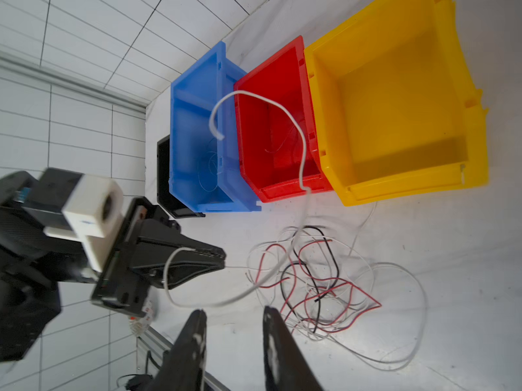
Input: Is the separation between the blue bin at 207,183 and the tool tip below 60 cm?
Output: yes
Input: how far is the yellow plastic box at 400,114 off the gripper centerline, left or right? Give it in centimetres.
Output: right 19.2 cm
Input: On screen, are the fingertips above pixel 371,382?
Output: yes
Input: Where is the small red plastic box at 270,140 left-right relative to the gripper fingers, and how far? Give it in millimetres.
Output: right 60 mm
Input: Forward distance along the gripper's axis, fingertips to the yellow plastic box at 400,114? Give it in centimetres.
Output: 20.7 cm
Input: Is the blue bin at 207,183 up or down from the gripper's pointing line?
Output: down
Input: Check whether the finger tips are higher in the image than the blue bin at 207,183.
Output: no
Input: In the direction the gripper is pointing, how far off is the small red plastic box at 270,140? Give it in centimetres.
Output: 31.9 cm
